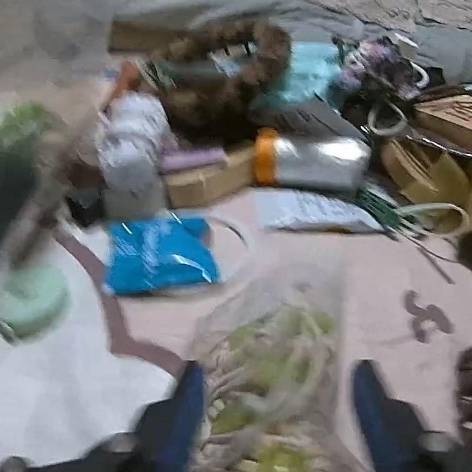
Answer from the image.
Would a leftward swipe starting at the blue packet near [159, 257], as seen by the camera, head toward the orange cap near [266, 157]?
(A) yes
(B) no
B
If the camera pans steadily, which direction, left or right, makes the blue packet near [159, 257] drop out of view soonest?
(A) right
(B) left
A
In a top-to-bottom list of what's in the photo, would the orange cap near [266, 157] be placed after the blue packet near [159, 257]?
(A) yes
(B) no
B
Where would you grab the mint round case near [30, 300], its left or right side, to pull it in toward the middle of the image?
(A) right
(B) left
A
